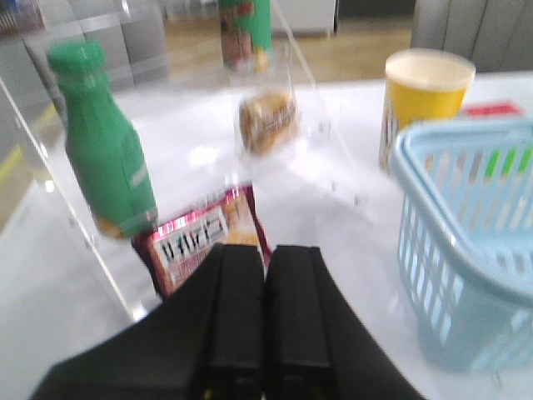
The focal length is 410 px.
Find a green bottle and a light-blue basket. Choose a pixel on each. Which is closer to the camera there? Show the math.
Green bottle: at (104, 152), depth ≈ 36.3 cm
Light-blue basket: at (463, 172), depth ≈ 46.9 cm
Compare the depths: 36.3 < 46.9
Closer to the camera: green bottle
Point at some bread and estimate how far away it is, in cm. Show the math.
Pixel: (267, 116)
Opposite edges: (240, 128), (295, 116)
Span in pixels = √((295 − 240)² + (128 − 116)²) = 56 px
Actual span ≈ 7.3 cm
Distance = focal length × actual span / span in pixels = 410 × 7.3 / 56 = 53.4 cm
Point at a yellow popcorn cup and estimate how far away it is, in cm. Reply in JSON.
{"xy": [428, 81], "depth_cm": 59.0}
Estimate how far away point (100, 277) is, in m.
0.524
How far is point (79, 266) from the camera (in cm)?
54.0
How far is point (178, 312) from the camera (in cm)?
8.1
